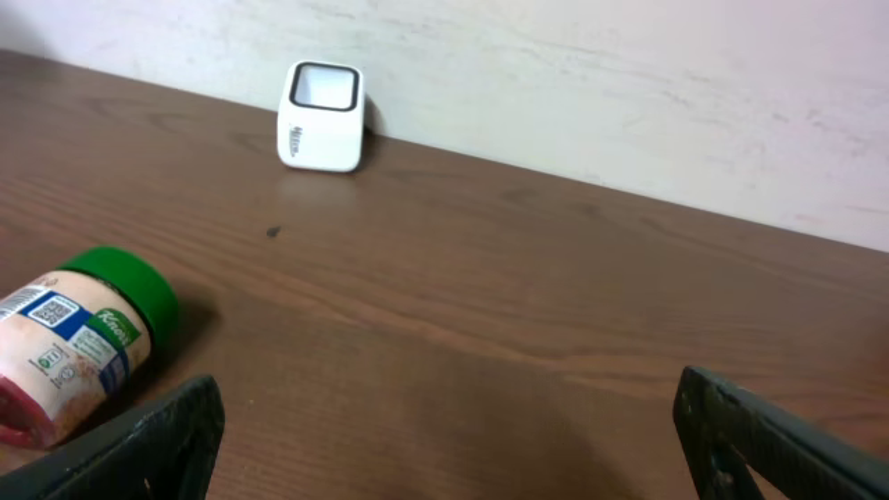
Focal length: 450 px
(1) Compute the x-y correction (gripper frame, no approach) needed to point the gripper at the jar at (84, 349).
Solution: 16.4 cm to the left, then 5.6 cm down
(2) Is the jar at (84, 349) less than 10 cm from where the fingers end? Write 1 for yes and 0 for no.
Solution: 0
